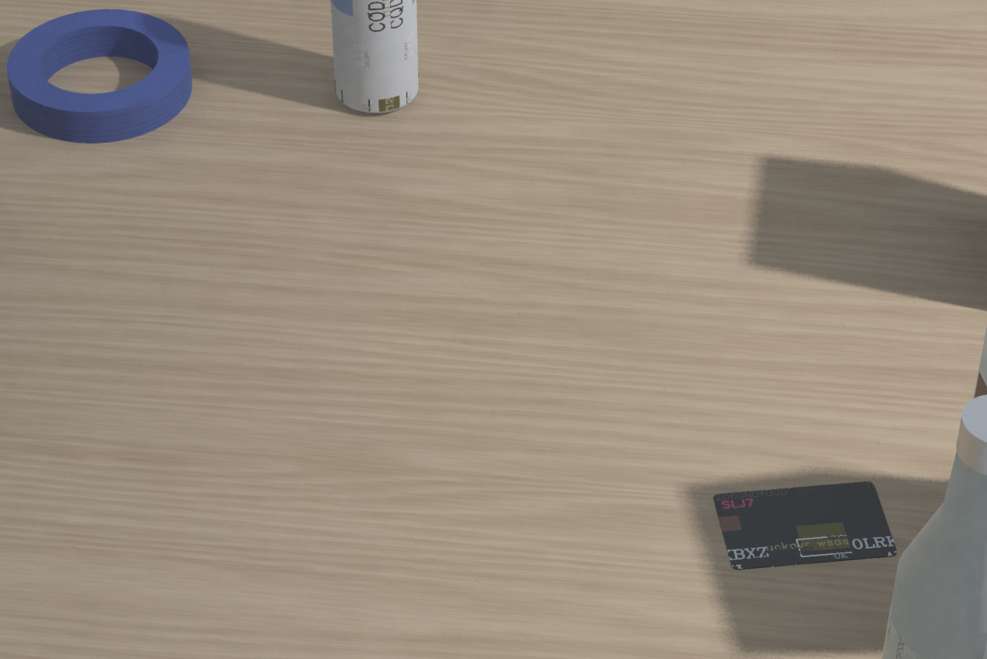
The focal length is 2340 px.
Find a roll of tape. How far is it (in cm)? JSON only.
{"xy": [103, 109], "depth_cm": 144.2}
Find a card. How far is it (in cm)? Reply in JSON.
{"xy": [803, 525], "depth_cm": 120.6}
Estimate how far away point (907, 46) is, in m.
1.54
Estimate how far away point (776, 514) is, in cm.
121.2
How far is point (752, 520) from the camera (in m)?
1.21
